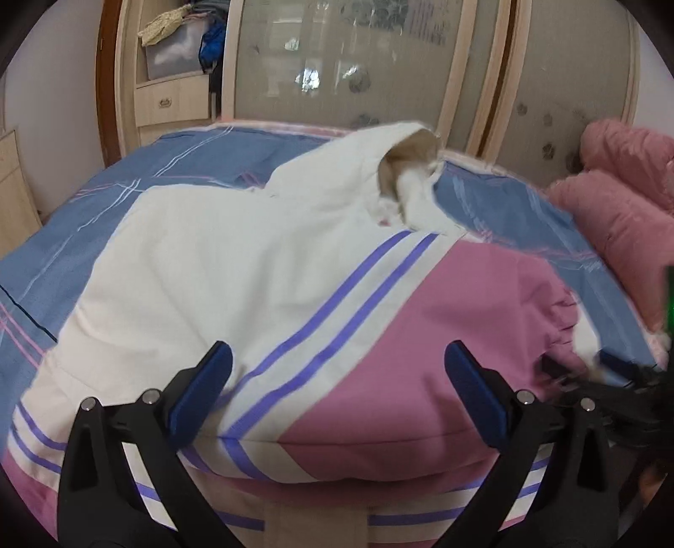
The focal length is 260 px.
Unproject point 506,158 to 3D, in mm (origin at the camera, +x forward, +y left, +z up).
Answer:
(800, -674, 439)

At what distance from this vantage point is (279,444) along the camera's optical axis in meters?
0.090

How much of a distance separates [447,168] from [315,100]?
19.56 inches

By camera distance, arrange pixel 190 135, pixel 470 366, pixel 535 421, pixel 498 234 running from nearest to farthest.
pixel 535 421, pixel 470 366, pixel 498 234, pixel 190 135

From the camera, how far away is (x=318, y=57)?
641mm

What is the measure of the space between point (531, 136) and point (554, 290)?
98.3 cm

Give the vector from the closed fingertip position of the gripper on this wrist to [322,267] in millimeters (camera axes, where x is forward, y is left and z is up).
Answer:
(46, 10, 36)

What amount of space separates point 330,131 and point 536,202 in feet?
2.167

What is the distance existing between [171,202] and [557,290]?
32.9cm

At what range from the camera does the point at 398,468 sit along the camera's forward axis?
0.092m

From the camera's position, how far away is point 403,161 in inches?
16.85

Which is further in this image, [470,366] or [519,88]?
[519,88]

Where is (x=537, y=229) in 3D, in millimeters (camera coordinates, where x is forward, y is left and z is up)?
(461, -461, 91)

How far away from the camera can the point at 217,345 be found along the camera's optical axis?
0.324 ft

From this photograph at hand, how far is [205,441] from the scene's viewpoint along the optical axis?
0.084 meters

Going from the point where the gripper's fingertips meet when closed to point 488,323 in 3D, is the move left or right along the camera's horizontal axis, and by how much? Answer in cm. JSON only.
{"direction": "right", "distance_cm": 10.6}

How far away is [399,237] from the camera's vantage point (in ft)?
0.651

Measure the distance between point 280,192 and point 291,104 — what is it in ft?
2.308

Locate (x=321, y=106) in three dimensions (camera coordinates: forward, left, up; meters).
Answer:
(0.763, 0.055, 0.556)

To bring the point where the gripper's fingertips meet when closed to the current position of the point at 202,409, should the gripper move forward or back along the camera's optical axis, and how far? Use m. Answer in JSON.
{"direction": "back", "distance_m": 0.055}

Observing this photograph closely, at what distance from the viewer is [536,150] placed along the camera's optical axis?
74.9 centimetres

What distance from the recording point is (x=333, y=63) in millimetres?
656

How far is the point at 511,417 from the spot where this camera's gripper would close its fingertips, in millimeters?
92

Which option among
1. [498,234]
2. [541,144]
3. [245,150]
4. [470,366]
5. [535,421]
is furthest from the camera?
[541,144]

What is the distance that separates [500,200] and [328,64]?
67.5 centimetres

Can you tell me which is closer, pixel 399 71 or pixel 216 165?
pixel 216 165

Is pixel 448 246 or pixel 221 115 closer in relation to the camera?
pixel 448 246
